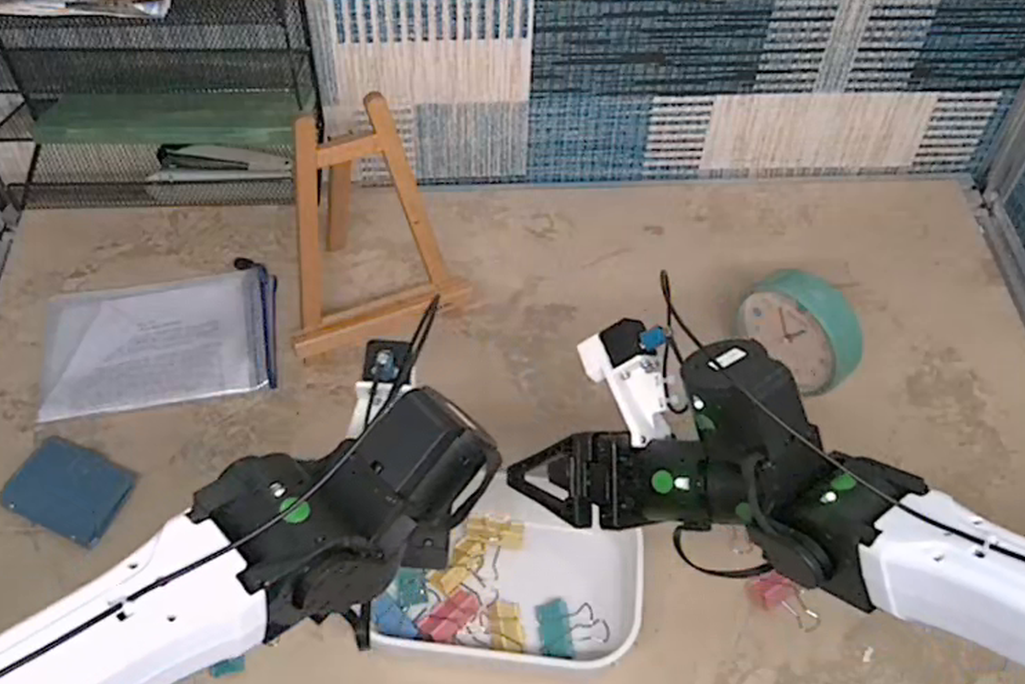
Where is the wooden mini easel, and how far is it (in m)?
(369, 259), 1.169 m
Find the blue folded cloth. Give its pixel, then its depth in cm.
(57, 476), 98.1 cm
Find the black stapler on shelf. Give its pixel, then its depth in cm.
(176, 154), 112.1 cm
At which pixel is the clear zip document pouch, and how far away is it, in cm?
(112, 351), 108.1 cm
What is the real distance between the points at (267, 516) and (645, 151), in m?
0.824
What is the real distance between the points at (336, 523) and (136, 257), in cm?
72.8
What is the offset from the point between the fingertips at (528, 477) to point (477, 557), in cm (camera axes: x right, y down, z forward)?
-3.7, 9.5, 12.9
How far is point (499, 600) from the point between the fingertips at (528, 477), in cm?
16.6
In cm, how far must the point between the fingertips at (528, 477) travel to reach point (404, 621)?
18.7
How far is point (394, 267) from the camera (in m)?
1.157
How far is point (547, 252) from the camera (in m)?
1.169
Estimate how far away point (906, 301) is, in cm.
112.4
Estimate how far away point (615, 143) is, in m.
1.221
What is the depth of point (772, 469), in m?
0.644
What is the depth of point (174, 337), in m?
1.094
